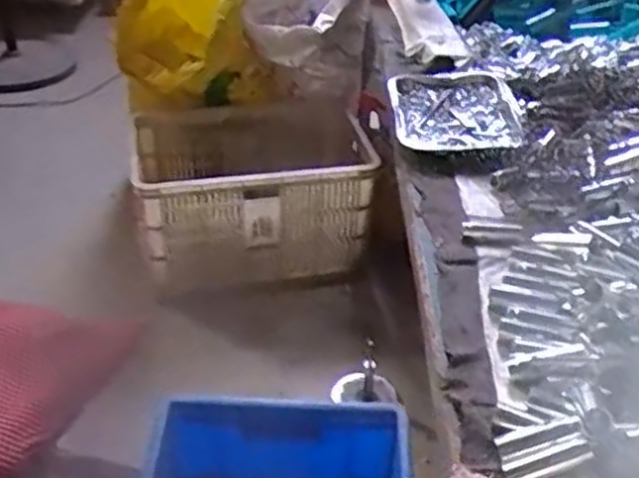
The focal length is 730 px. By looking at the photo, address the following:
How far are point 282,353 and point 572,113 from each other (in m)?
0.746

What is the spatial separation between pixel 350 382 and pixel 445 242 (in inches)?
26.52

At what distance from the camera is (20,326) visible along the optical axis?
3.447ft

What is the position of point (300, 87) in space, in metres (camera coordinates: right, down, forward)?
(-0.046, -0.370, 1.797)

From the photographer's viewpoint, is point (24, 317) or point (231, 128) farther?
point (231, 128)

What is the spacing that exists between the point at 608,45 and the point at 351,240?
2.299 feet

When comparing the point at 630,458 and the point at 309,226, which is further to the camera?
the point at 309,226

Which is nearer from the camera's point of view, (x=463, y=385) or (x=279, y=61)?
(x=463, y=385)

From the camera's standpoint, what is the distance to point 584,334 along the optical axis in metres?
0.691

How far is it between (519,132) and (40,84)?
1.935 metres

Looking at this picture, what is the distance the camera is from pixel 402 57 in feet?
4.342

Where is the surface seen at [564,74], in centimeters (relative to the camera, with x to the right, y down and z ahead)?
(38.7, -25.9, 115.8)

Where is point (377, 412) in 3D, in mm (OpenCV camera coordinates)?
(72, 213, 890)

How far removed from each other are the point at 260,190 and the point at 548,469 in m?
1.060

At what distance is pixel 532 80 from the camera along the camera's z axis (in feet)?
3.889

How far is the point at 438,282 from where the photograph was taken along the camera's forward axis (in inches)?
31.39

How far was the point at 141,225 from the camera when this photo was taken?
152.6 centimetres

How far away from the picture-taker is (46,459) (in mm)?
920

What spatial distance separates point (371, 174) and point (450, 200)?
0.643 m

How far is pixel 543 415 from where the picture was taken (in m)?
0.609

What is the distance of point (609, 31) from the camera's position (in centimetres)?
123.7

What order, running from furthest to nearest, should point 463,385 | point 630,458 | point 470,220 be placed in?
point 470,220 > point 463,385 > point 630,458

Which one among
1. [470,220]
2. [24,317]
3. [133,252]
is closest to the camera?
[470,220]
